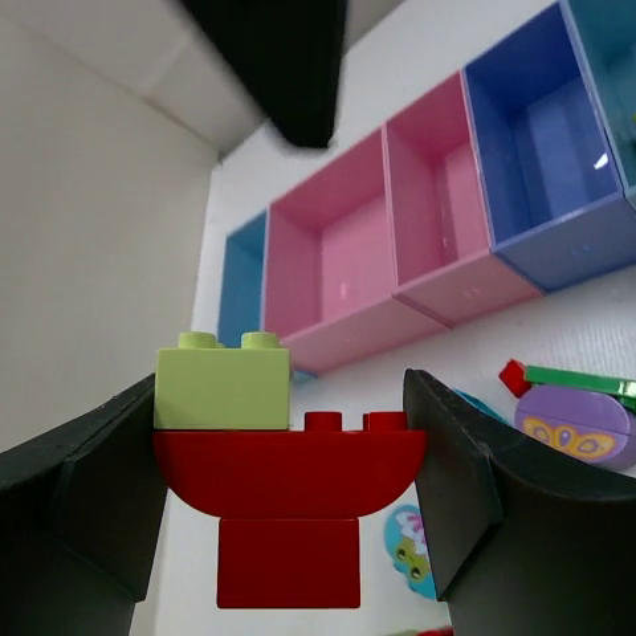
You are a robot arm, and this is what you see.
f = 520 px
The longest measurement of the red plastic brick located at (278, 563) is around 31 mm.
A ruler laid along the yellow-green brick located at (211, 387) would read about 31 mm.
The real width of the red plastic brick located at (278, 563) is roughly 19 mm.
